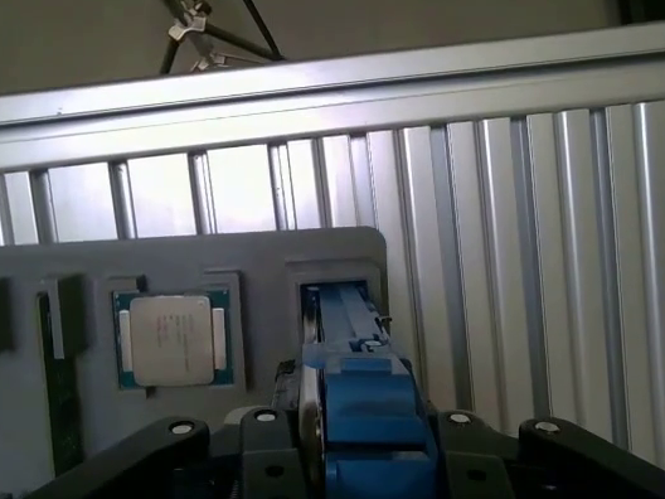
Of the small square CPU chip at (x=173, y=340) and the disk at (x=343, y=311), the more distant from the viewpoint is the small square CPU chip.
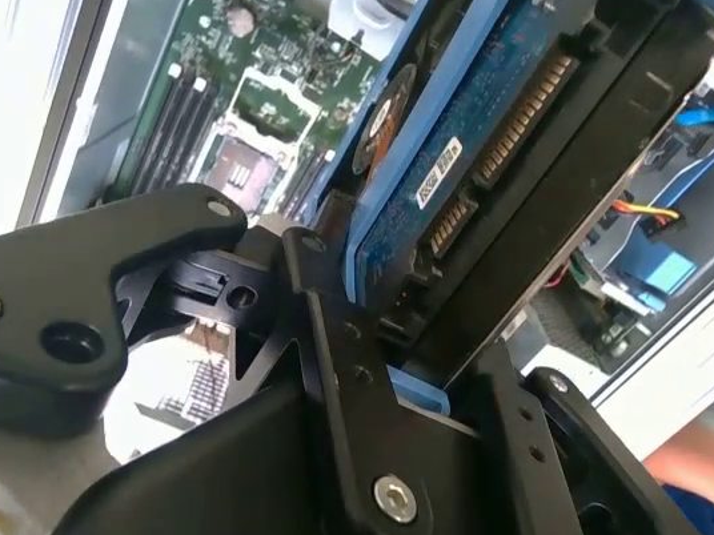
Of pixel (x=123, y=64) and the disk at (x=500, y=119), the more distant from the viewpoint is pixel (x=123, y=64).
